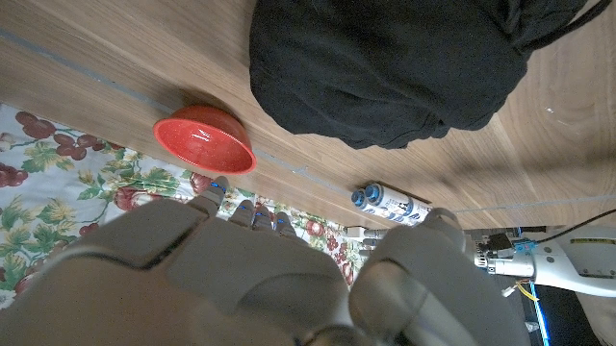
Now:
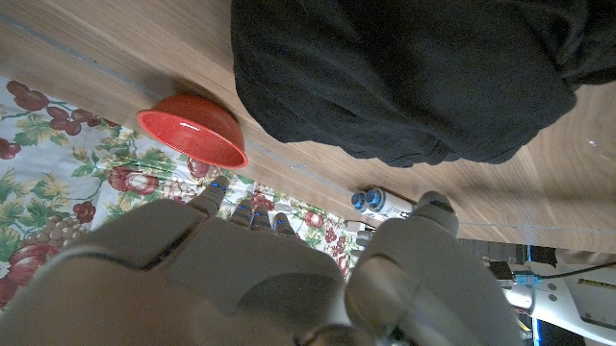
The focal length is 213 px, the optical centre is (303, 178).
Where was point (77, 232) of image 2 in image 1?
hidden
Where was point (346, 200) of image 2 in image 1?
[345, 202]
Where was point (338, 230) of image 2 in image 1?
[339, 237]
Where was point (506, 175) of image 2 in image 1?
[487, 152]
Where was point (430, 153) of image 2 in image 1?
[422, 127]
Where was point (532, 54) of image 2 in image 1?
[489, 29]
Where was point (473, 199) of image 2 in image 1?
[462, 182]
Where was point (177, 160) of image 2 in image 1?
[180, 178]
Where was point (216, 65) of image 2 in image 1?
[229, 74]
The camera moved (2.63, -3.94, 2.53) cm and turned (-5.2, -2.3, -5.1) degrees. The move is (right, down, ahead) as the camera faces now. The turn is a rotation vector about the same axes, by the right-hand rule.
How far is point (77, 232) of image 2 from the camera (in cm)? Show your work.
Same point in image 1: hidden, so can't triangulate
Estimated depth ≈ 45.1 cm
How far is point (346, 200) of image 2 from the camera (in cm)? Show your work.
Same point in image 1: (345, 202)
Lens distortion: small
Corrected for the turn = (345, 202) rotated by (5.2, 2.3, 5.1) degrees = (352, 187)
Parallax in y = 187 − 200 = -13 px
Pixels from centre = 187 − 178 = 9 px
Depth = (focal length × move down − pixels from centre × move ahead) / parallax = (213 × (-3.94) − 9 × 2.53) / (-13) = (-839.22 − 22.77) / (-13) = -861.99 / (-13) = 66.3 cm
